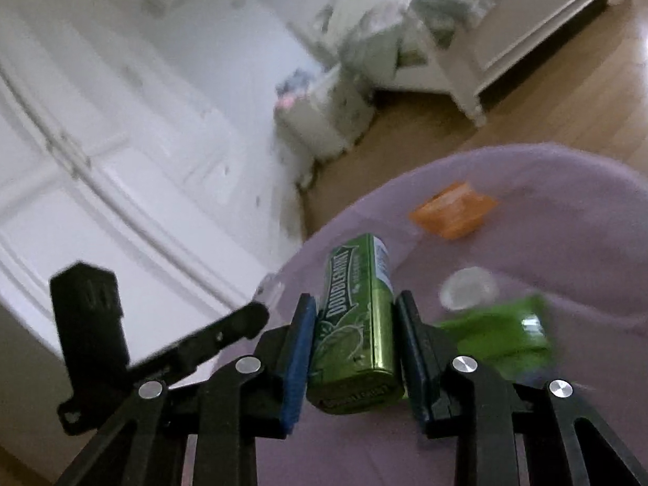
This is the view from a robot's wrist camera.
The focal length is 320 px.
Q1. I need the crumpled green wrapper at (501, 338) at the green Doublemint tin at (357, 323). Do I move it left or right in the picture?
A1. Left.

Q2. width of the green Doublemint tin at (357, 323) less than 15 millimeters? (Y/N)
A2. N.

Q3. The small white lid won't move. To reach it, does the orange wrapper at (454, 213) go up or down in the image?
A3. Down.

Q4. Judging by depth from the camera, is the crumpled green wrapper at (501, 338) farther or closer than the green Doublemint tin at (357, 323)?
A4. Farther.

